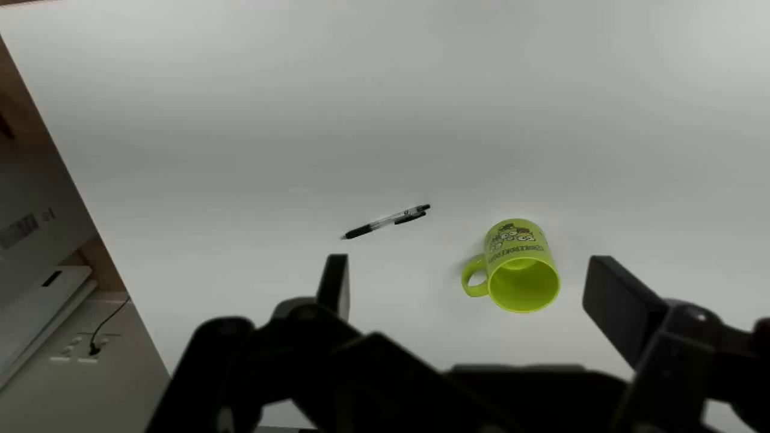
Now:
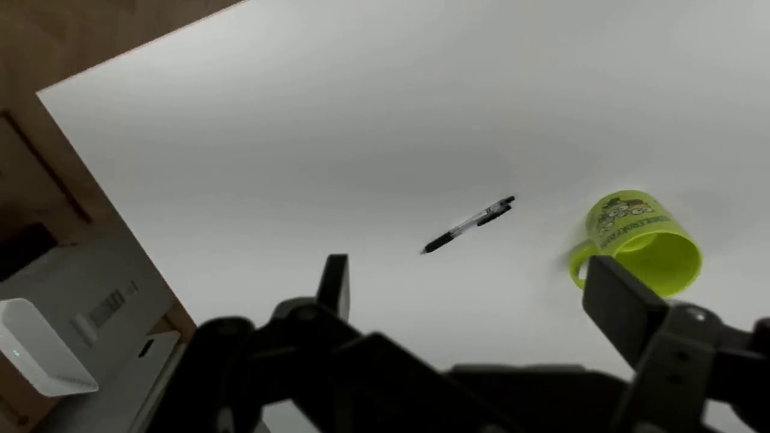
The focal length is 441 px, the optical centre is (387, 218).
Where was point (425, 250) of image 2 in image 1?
[345, 236]
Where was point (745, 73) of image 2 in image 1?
[623, 145]
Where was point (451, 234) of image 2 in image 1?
[370, 227]
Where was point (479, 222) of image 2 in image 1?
[396, 221]
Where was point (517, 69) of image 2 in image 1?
[449, 98]
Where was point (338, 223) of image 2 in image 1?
[270, 196]
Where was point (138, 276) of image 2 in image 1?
[57, 205]
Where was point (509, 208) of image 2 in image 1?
[424, 214]
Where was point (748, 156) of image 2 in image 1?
[614, 211]
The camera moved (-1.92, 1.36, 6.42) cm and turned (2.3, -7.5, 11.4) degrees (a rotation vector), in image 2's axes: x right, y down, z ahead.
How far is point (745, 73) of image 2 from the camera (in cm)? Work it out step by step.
In image 1: (623, 145)
Lens distortion: small
Without the rotation = (623, 145) rotated by (-2.3, 7.5, -11.4) degrees = (681, 103)
Parallax in x = 681 - 745 = -64 px
Pixels from centre = 681 - 387 = 294 px
Depth = (focal length * move right - pixels from centre * move ahead) / parallax = (441 * (-1.92) - 294 * 6.42) / (-64) = (-846.72 - 1887.48) / (-64) = -2734.2 / (-64) = 42.7 cm
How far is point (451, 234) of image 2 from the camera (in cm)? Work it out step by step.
In image 1: (370, 227)
Lens distortion: small
Without the rotation = (370, 227) rotated by (-2.3, 7.5, -11.4) degrees = (431, 242)
Parallax in x = 431 - 451 = -20 px
Pixels from centre = 431 - 387 = 44 px
Depth = (focal length * move right - pixels from centre * move ahead) / parallax = (441 * (-1.92) - 44 * 6.42) / (-20) = (-846.72 - 282.48) / (-20) = -1129.2 / (-20) = 56.5 cm
